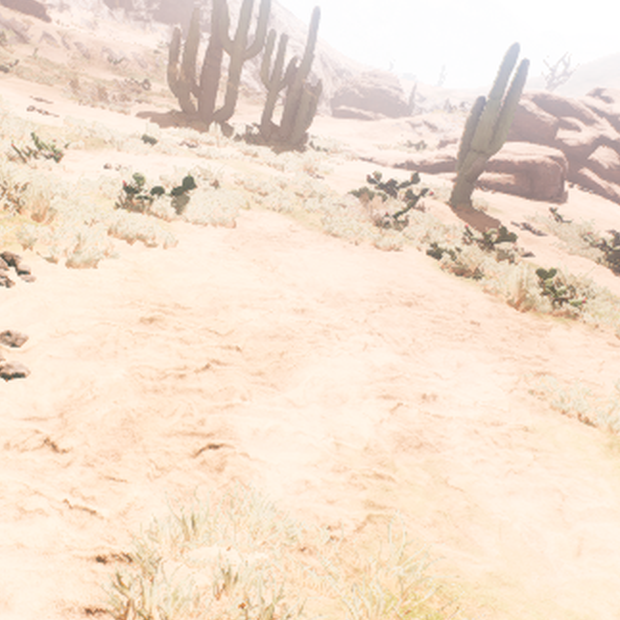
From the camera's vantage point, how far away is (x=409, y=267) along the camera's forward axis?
7562 mm

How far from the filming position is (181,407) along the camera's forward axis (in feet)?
11.0

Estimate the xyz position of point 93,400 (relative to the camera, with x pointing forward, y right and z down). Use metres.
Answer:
(3.20, -1.14, 0.45)

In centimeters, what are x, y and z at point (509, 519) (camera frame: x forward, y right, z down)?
(320, 94, 97)

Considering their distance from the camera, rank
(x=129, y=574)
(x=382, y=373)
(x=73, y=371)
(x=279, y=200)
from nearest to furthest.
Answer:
(x=129, y=574), (x=73, y=371), (x=382, y=373), (x=279, y=200)

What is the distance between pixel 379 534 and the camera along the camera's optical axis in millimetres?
2836

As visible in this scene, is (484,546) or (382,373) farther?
(382,373)

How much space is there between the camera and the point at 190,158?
1078 centimetres

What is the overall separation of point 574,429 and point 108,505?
317 cm

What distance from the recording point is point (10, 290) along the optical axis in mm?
4152

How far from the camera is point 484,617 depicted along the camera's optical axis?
8.47ft

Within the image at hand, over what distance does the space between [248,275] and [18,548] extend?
146 inches

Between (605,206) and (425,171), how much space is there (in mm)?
6307

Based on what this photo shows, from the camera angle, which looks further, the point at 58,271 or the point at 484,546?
the point at 58,271

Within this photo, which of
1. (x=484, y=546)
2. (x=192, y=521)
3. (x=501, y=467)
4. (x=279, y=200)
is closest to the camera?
(x=192, y=521)

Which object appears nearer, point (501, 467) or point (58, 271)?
point (501, 467)

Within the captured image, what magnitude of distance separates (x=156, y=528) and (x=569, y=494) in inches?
90.0

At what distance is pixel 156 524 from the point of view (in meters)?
2.51

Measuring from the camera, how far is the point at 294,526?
106 inches

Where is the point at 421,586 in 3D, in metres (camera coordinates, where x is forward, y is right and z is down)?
(2.56, 0.41, 1.03)

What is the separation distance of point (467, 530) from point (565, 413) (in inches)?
73.1

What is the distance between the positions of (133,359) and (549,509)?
239cm

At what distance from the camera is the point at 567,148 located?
908 inches
